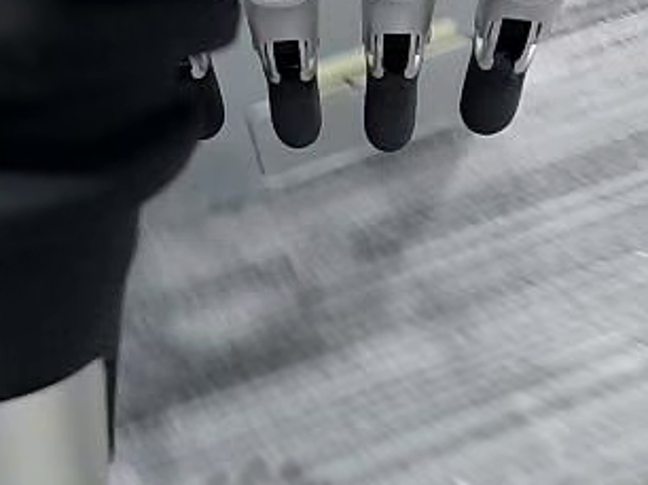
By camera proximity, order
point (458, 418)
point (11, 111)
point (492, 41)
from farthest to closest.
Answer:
1. point (458, 418)
2. point (492, 41)
3. point (11, 111)

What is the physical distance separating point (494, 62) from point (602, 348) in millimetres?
372

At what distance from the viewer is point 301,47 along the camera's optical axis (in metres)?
0.163

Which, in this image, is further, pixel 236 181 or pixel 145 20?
pixel 236 181

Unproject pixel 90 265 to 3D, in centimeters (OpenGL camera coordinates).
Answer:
(-2.0, -0.2, -5.8)

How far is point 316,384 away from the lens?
1.491 ft

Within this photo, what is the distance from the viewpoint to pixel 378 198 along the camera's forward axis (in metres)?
0.497

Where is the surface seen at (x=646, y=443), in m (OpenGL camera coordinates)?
(0.222, -0.139, -0.450)

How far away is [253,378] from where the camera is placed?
0.455 meters

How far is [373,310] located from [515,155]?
0.535 feet

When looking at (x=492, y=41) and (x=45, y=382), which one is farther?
(x=492, y=41)

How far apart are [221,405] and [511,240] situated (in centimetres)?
23.9

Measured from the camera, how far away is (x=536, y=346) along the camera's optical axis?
1.530 feet

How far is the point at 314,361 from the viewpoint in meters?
0.459

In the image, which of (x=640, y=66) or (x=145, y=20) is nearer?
(x=145, y=20)

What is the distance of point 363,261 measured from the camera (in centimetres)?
48.2

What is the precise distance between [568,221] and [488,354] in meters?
0.119

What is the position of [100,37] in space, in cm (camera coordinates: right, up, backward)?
(-1.6, 1.5, -5.0)

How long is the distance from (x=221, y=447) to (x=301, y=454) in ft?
0.177

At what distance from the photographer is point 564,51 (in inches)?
21.13

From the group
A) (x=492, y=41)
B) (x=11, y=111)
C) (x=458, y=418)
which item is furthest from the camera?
(x=458, y=418)

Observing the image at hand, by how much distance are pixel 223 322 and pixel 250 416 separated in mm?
68

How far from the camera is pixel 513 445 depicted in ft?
1.468
